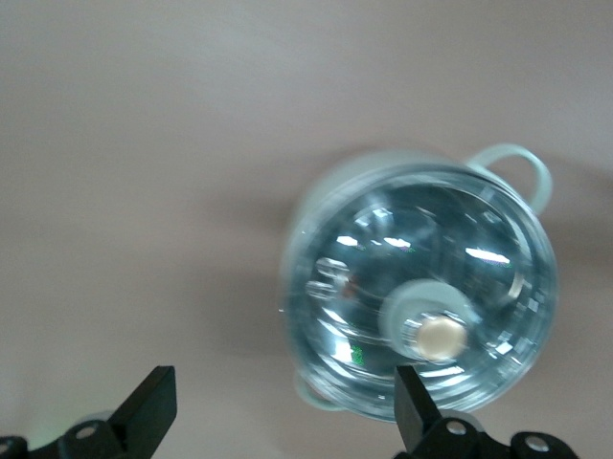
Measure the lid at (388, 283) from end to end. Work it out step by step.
True size ≈ 24.3 cm
Edges: (284, 257), (549, 325)
Size in the image = √((549 − 284)² + (325 − 257)²) = 274 px
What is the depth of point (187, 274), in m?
0.464
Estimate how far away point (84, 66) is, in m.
0.394
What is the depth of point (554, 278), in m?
0.321
